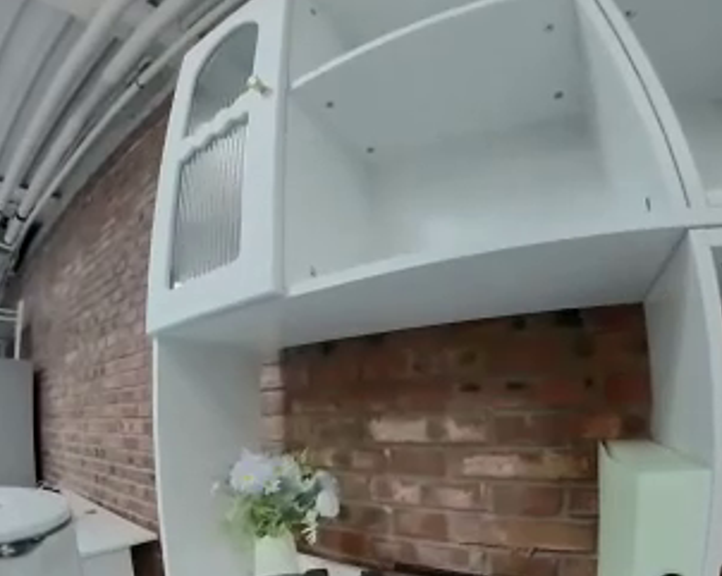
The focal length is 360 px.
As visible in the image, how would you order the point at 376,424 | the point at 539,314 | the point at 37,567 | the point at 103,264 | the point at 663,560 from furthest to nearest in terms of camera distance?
the point at 103,264 > the point at 376,424 > the point at 539,314 > the point at 663,560 > the point at 37,567

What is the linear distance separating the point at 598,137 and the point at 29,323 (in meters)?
3.456

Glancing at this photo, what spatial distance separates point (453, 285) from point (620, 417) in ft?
1.160

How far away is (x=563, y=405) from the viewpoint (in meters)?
0.513

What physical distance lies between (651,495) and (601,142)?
0.485m

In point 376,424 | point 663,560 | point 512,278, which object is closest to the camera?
point 663,560

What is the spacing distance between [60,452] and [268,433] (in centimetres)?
171.1

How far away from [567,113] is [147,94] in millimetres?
1906

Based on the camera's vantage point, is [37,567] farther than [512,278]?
No

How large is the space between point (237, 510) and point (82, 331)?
5.504ft

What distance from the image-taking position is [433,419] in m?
0.607

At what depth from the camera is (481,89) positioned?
1.781 ft

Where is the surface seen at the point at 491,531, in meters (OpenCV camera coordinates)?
(0.231, 0.399, 0.496)

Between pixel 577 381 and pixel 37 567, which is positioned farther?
pixel 577 381

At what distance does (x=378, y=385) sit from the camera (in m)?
0.679

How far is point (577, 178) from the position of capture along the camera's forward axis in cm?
53.9

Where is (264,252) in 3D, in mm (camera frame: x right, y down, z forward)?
(-115, -46, 437)

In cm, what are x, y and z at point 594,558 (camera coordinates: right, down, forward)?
(38.6, 39.9, 40.8)

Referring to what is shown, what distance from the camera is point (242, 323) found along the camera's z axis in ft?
1.779

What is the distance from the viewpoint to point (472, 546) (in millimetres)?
502

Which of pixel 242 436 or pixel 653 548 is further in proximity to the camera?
pixel 242 436

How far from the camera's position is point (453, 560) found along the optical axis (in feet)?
1.661

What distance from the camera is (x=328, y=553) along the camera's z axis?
620 millimetres
